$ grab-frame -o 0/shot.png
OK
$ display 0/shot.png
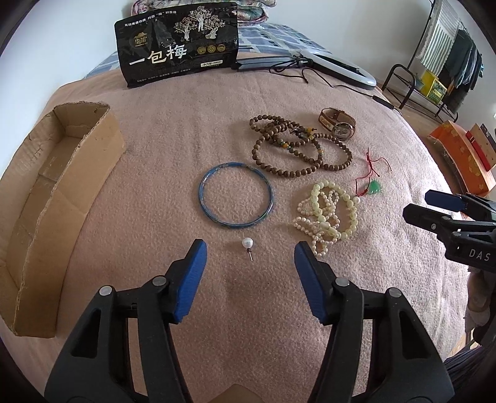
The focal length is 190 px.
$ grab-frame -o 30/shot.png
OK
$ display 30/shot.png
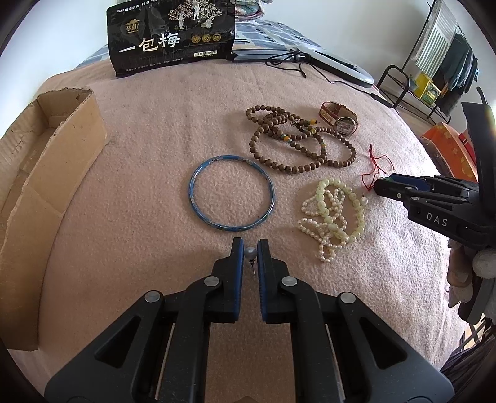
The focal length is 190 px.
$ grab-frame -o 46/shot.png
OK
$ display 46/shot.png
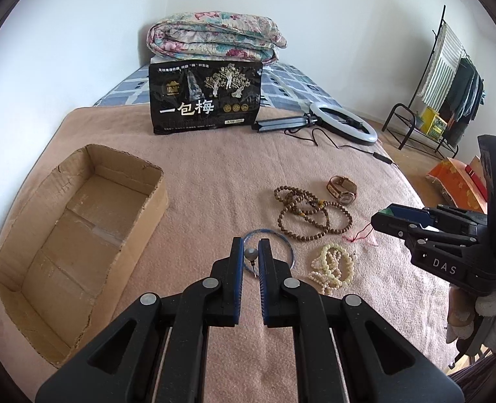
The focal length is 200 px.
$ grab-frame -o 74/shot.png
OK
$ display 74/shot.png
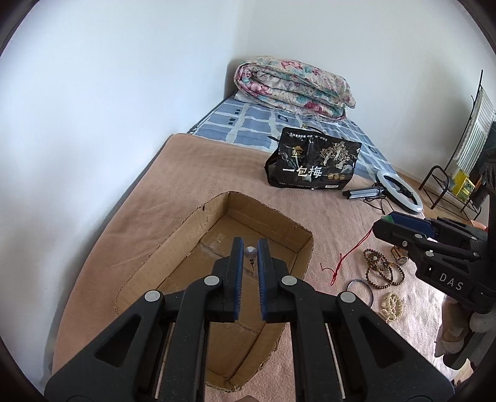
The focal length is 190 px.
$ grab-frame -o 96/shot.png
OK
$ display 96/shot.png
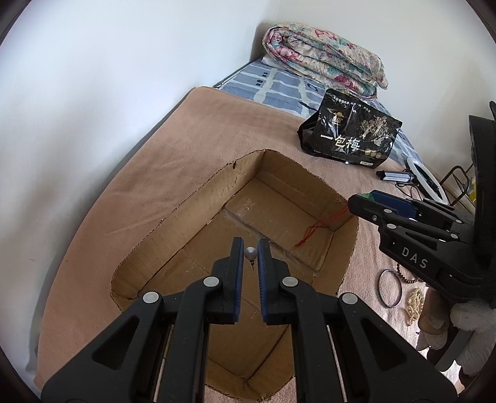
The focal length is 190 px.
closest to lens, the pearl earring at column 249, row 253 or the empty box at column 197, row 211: The pearl earring
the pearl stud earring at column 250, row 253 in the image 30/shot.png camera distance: 0.124 m
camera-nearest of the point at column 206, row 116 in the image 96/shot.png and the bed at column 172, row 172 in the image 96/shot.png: The bed at column 172, row 172 in the image 96/shot.png
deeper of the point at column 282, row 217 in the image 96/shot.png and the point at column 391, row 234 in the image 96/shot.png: The point at column 282, row 217 in the image 96/shot.png
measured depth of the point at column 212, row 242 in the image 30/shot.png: 0.130 m
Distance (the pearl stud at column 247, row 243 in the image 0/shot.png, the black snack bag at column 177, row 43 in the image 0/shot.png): 0.362 m
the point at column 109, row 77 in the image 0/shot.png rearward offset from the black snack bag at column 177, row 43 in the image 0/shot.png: 0.047 m
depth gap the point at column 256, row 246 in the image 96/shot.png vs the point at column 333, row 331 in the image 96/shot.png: 0.176 m
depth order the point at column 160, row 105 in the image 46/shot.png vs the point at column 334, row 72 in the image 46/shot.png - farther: The point at column 334, row 72 in the image 46/shot.png
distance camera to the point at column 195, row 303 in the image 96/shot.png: 0.063 m
